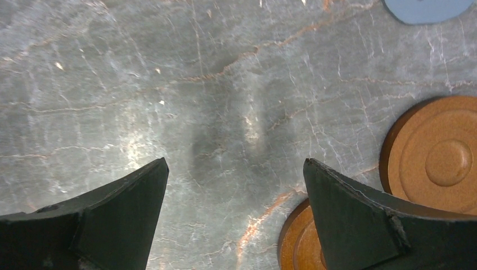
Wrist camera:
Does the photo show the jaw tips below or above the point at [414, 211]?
above
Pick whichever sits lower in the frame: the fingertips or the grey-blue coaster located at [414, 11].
the fingertips
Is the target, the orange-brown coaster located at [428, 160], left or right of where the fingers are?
right
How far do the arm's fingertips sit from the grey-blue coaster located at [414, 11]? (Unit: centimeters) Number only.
18.6
